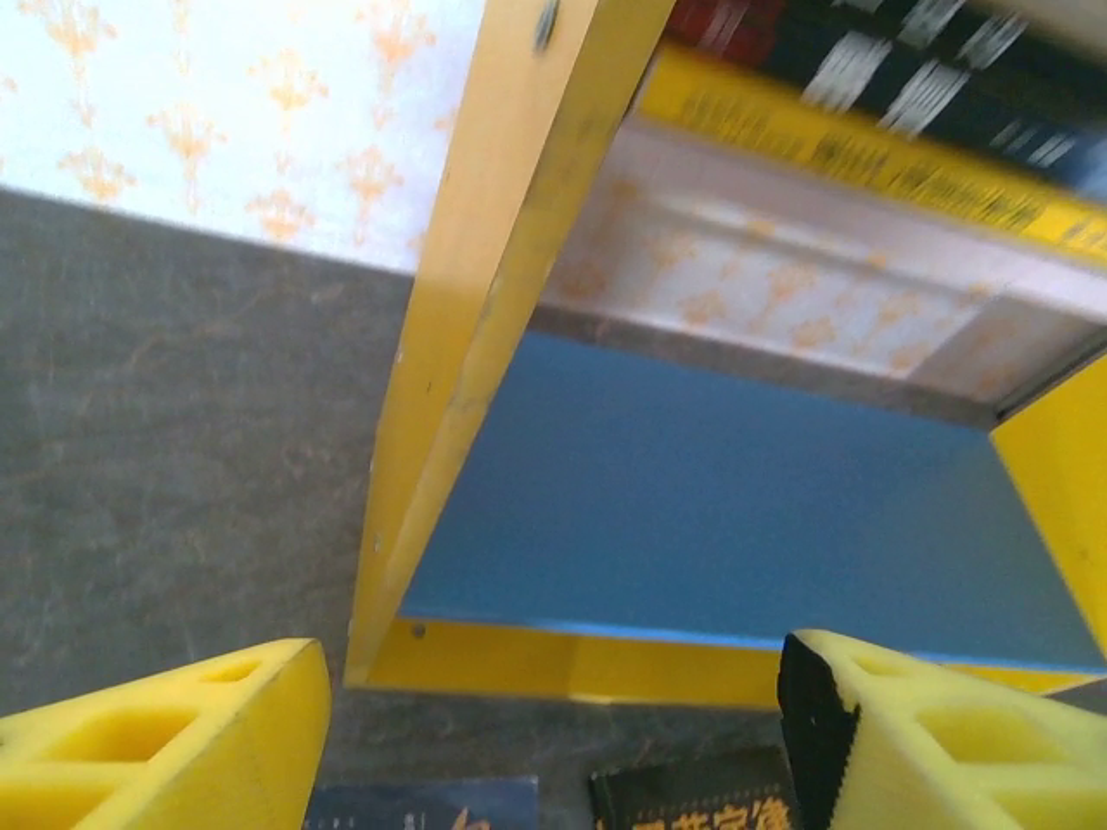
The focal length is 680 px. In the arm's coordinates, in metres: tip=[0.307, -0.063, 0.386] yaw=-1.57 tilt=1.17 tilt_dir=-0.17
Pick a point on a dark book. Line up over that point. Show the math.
Dark book: at (735, 791)
Where the gripper would land: below the picture
Offset right in the picture: about 0.269 m
Offset up in the picture: about 0.060 m
Picture right, in the arm's axes = (cos(yaw), sin(yaw)) = (cos(-1.57), sin(-1.57)) = (0.001, -1.000)
Picture up, in the arm's axes = (-sin(yaw), cos(yaw)) = (1.000, 0.001)
Move = offset right * picture right + offset up * picture up = 0.269 * (0.001, -1.000) + 0.060 * (1.000, 0.001) = (0.060, -0.269) m
Goal = tip + move = (0.307, -0.063) + (0.060, -0.269) = (0.367, -0.332) m
Distance to move = sqrt(0.060^2 + (-0.269)^2) = 0.276 m
Lined up before moving (within 0.02 m)? 0.276 >= 0.02, so no
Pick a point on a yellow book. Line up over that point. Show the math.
Yellow book: at (720, 102)
Where the gripper would land: below the picture
Offset right in the picture: about 0.018 m
Offset up in the picture: about 0.094 m
Picture right, in the arm's axes = (cos(yaw), sin(yaw)) = (cos(-1.57), sin(-1.57)) = (0.001, -1.000)
Picture up, in the arm's axes = (-sin(yaw), cos(yaw)) = (1.000, 0.001)
Move = offset right * picture right + offset up * picture up = 0.018 * (0.001, -1.000) + 0.094 * (1.000, 0.001) = (0.094, -0.018) m
Goal = tip + move = (0.307, -0.063) + (0.094, -0.018) = (0.401, -0.081) m
Distance to move = sqrt(0.094^2 + (-0.018)^2) = 0.096 m
Lined up before moving (within 0.02 m)? 0.096 >= 0.02, so no
